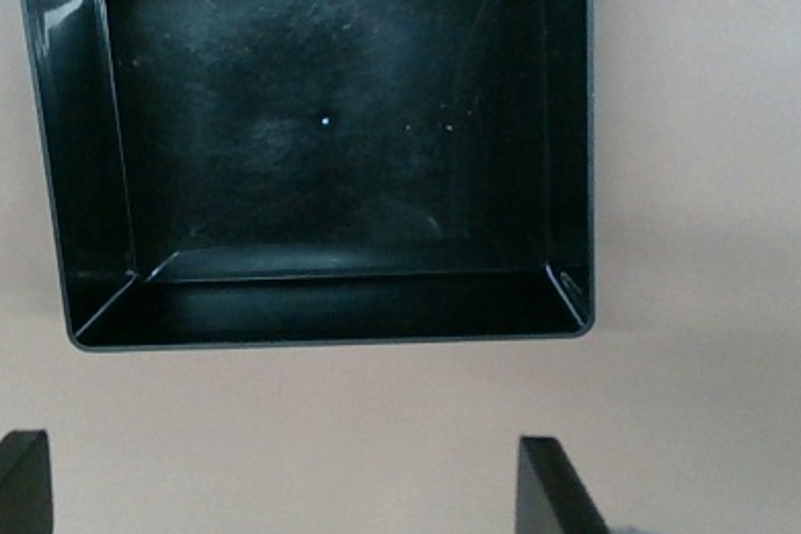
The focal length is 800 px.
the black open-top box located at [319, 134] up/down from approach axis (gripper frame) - up: 4 cm
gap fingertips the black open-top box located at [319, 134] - 40 cm
